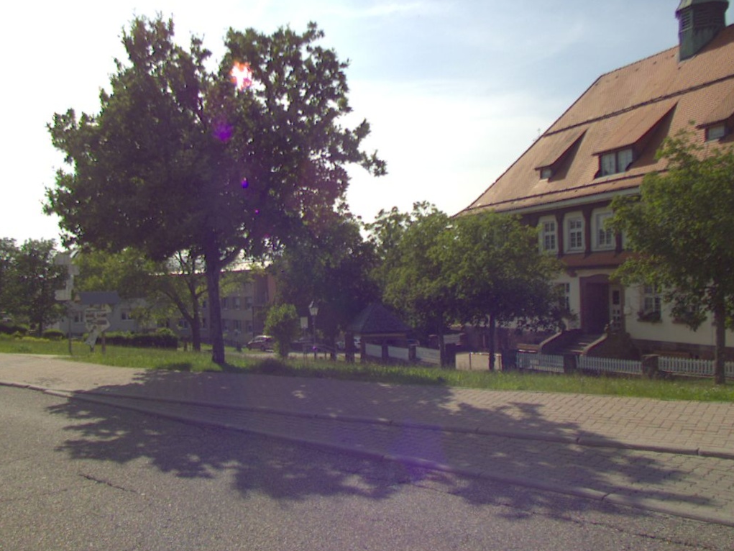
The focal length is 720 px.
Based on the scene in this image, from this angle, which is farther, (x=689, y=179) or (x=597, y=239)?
(x=597, y=239)

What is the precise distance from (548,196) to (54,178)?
111 ft

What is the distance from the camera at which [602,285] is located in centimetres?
4056

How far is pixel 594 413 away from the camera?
8.14 metres

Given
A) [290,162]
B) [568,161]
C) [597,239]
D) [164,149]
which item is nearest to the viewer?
[290,162]

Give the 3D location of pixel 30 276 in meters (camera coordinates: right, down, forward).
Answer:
(-27.12, 0.06, 55.22)

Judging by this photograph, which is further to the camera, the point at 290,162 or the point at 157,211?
the point at 157,211

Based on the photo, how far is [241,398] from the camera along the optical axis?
389 inches

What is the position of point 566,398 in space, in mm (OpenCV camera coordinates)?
(2370, 1444, 8957)

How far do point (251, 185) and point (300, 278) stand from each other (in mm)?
39502

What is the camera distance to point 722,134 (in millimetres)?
34012

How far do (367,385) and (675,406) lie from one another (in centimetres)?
405

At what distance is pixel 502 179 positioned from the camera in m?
50.2

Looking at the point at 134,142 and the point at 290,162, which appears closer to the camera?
the point at 290,162

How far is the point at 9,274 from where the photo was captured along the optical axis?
171 feet

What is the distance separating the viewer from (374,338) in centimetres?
4828

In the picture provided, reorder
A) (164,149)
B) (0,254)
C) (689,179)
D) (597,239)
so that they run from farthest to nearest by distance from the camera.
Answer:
(0,254), (597,239), (689,179), (164,149)

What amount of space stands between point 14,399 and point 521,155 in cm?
4391

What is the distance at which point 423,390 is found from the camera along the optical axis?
32.5 ft

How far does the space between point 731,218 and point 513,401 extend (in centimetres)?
1628

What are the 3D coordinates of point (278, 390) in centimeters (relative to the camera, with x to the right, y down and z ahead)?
(-131, 164, 1038)

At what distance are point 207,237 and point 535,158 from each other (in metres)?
38.3

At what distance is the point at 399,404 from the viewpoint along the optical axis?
9.09m
